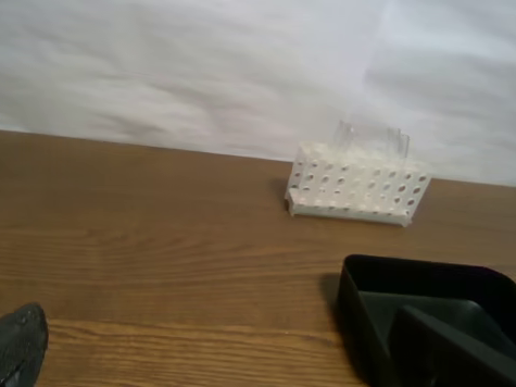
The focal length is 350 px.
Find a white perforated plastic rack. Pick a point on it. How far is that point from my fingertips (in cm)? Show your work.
Where the fingertips would meet: pixel (215, 327), depth ≈ 9.6 cm
White perforated plastic rack: pixel (359, 183), depth ≈ 46.8 cm
Ahead = object depth − fingertip depth = 46.8 − 9.6 = 37.2 cm
Right of the fingertips ≈ 19.2 cm
Down from the fingertips ≈ -5.4 cm
Total distance = √(ahead² + right² + down²) = √(37.2² + 19.2² + (-5.4)²) = 42.2 cm
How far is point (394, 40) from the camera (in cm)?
55.8
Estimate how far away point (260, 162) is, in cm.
64.0
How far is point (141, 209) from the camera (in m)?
0.461
